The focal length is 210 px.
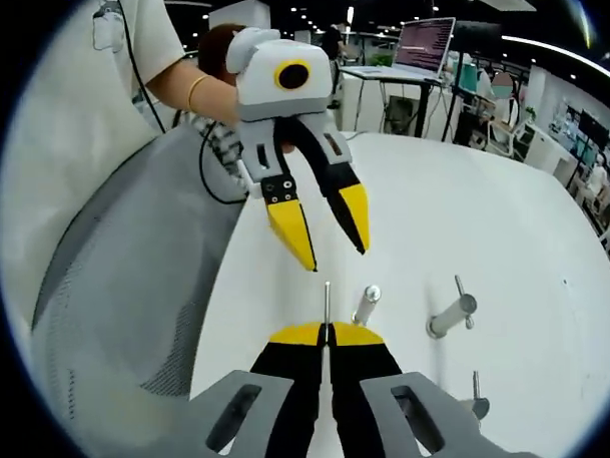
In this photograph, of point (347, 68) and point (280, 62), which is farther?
point (347, 68)

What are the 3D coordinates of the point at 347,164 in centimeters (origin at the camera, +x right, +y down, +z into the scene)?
(3.2, -4.9, 15.6)

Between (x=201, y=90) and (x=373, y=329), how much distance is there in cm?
37.2

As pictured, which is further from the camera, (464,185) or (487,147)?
(487,147)

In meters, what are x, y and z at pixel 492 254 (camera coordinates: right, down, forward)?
(0.275, 0.037, 0.222)

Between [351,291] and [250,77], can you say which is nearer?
[250,77]

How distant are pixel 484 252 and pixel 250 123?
1.100 ft

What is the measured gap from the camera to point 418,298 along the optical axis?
0.200 metres

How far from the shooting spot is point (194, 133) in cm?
26.3

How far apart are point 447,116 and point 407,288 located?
2.007 meters

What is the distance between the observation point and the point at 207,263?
0.292m

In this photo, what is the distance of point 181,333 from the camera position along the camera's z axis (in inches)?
8.89

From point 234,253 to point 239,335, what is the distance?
0.108 meters

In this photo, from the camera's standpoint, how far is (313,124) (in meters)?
0.166

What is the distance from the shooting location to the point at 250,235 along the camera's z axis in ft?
0.922

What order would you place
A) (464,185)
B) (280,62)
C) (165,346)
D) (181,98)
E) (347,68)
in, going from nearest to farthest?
(280,62) < (165,346) < (181,98) < (464,185) < (347,68)

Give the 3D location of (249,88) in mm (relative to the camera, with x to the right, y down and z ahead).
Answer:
(-42, -102, 127)

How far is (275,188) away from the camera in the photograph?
5.49 inches

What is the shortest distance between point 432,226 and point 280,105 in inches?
10.06

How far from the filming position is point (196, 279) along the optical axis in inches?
10.55

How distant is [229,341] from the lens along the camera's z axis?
0.603 ft

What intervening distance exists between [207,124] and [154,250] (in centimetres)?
56.4

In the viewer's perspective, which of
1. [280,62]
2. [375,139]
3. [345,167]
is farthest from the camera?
[375,139]
